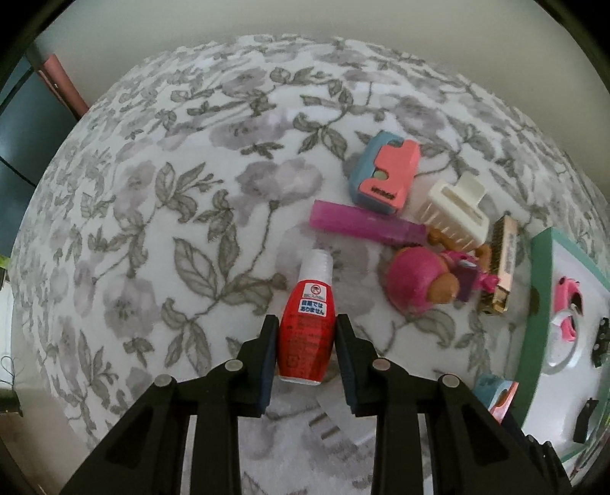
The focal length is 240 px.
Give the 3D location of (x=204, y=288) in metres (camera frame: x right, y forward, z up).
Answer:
(-0.070, 0.155, -0.019)

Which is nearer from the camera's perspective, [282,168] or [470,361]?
[470,361]

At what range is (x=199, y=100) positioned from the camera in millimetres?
222

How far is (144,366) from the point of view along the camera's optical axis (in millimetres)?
140

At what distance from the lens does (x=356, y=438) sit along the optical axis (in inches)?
3.94

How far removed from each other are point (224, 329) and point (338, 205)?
4.50 inches

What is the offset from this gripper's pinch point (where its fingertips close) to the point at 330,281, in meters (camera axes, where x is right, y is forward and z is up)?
(0.015, 0.001, 0.024)

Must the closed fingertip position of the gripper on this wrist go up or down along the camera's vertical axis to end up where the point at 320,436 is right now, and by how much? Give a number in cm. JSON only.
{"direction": "down", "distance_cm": 8.0}

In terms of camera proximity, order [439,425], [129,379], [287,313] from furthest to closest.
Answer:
[129,379], [287,313], [439,425]

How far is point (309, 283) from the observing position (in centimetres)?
12.3

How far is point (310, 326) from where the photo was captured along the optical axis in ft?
0.356

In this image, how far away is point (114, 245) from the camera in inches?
6.76

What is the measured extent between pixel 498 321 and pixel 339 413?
14.0cm

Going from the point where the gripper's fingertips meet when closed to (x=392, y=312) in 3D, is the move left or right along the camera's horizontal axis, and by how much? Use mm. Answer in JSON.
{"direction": "right", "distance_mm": 58}

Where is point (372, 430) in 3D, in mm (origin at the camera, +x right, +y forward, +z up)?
(38, 101, -93)

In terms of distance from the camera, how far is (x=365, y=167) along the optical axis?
153 mm

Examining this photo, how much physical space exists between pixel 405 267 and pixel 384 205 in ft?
0.159

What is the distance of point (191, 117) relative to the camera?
212mm

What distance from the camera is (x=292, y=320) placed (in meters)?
0.111

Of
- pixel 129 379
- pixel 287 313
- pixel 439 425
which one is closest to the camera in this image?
pixel 439 425

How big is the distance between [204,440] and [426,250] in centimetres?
13.3

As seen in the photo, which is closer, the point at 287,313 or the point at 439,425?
the point at 439,425

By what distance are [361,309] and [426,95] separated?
26.2 cm

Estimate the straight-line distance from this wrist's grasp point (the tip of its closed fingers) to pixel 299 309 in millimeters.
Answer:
21

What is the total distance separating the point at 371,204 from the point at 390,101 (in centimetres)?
14.6

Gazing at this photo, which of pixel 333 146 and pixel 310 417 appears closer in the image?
pixel 310 417

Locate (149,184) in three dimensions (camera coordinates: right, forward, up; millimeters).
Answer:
(-154, 187, 78)
